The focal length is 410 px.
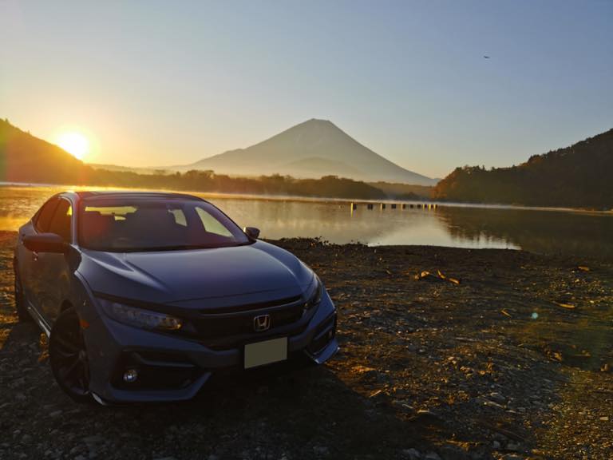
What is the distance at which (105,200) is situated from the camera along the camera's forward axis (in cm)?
427

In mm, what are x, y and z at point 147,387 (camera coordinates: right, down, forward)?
(-1082, 1071, 2801)

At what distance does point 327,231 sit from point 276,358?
74.1 feet

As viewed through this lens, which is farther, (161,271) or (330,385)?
(330,385)

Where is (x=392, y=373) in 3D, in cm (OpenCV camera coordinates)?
(91, 152, 437)

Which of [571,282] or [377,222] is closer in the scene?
[571,282]

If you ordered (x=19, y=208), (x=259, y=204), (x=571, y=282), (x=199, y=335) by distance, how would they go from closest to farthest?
(x=199, y=335)
(x=571, y=282)
(x=19, y=208)
(x=259, y=204)

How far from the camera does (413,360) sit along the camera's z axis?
15.6ft

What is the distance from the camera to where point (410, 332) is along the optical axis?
5.80m

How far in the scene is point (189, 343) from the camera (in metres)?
2.78

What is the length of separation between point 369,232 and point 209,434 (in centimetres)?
2370

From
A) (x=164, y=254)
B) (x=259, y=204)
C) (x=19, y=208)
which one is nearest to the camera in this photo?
(x=164, y=254)

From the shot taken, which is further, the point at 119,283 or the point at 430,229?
the point at 430,229

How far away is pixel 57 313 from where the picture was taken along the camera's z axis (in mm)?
3594

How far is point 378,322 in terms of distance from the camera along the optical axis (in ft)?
20.3

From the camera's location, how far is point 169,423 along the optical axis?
3.23m

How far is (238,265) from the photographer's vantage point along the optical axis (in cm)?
338

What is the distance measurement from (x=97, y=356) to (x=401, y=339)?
382 centimetres

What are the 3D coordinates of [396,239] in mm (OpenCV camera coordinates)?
(4927, 547, 22609)

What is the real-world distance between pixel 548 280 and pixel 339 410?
9181 millimetres

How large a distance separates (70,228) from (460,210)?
79528mm

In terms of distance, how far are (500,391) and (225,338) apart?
2.90 m

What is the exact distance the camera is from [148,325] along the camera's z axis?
2.79 m
